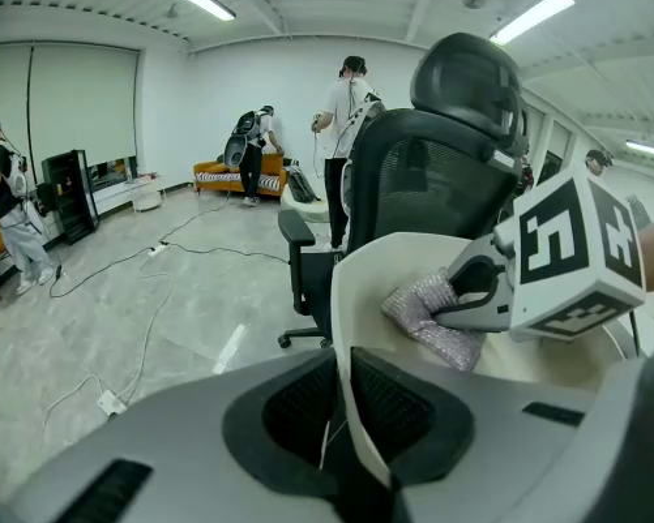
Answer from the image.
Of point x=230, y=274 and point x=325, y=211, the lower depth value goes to point x=230, y=274.
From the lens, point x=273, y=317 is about 118.1 cm away.
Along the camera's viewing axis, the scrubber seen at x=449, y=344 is 17.5 cm out.
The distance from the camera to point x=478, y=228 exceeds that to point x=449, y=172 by 18.4 cm.
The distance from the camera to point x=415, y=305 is 20.5 cm.
